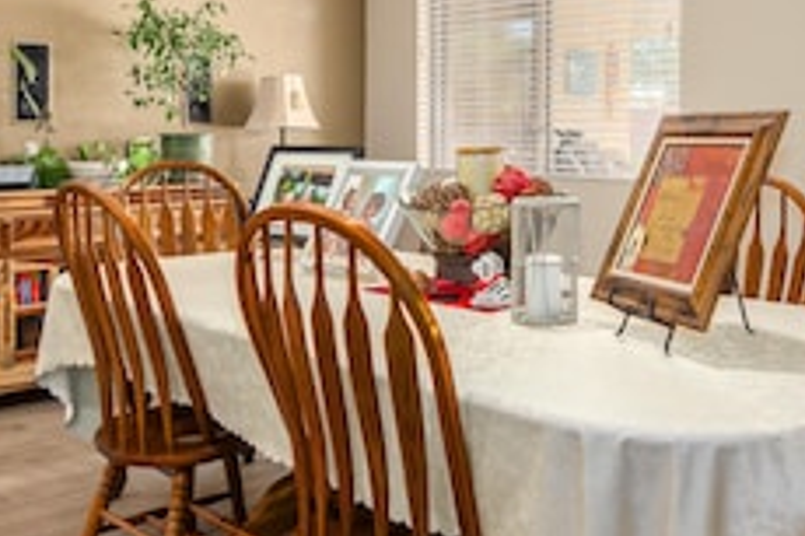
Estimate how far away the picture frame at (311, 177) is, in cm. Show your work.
Opposite edges: (266, 157), (359, 157)
Actual size ≈ 24.4 cm
Size in pixels = 359 − 266 = 93 px
Focal length ≈ 1040 px
Distance = focal length × actual size ÷ size in pixels = 1040 × 24.4 ÷ 93 = 272.9 cm
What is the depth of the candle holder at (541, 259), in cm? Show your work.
Opposite edges: (545, 194), (545, 326)
Actual size ≈ 24.0 cm
Size in pixels = 326 − 194 = 132 px
Distance = focal length × actual size ÷ size in pixels = 1040 × 24.0 ÷ 132 = 189.1 cm
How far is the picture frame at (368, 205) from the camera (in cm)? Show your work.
Opposite edges: (327, 202), (409, 202)
Actual size ≈ 19.3 cm
Size in pixels = 409 − 327 = 82 px
Distance = focal length × actual size ÷ size in pixels = 1040 × 19.3 ÷ 82 = 244.8 cm
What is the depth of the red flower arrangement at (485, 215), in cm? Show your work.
Opposite edges: (418, 224), (556, 191)
Actual size ≈ 28.1 cm
Size in pixels = √((556 − 418)² + (224 − 191)²) = 142 px
Distance = focal length × actual size ÷ size in pixels = 1040 × 28.1 ÷ 142 = 205.8 cm
